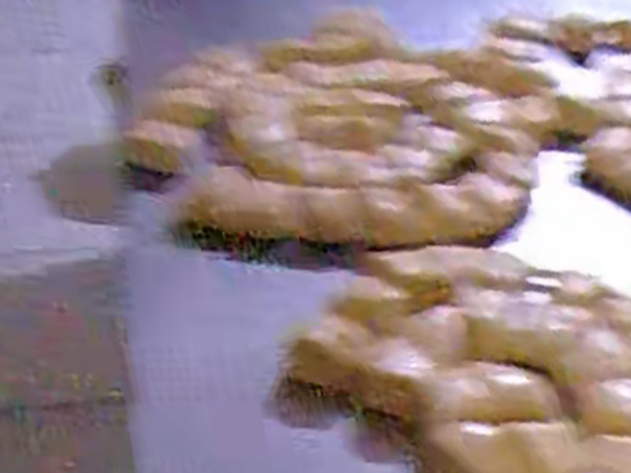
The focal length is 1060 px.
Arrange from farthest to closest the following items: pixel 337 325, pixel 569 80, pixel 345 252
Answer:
pixel 569 80, pixel 345 252, pixel 337 325

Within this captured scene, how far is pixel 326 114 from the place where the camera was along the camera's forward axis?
853 millimetres

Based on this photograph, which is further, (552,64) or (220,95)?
(552,64)

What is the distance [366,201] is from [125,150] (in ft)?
0.58

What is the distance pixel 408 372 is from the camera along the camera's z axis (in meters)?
0.62

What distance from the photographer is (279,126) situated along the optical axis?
2.712 ft

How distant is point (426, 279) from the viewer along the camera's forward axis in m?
0.69

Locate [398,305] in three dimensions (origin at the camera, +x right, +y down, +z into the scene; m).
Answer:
(0.053, 0.044, 0.673)

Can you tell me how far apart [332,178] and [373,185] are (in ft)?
0.10

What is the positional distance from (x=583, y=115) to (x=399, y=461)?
39.6 cm

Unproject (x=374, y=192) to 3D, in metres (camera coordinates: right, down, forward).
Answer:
(0.043, -0.032, 0.765)

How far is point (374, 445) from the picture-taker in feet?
1.96

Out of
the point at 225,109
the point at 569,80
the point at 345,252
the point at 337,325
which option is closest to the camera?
the point at 337,325

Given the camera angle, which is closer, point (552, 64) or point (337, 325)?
point (337, 325)

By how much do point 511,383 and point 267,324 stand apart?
0.16m

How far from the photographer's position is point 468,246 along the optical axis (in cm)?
74.5

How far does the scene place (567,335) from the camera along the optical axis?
657 millimetres

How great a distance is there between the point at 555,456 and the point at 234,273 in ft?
0.81

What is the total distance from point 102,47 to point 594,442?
480mm

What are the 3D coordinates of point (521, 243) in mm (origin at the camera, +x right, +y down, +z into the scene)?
(146, 5, 744)

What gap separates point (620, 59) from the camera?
94.8cm

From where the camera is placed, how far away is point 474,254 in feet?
2.40

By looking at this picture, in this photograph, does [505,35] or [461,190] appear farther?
[505,35]
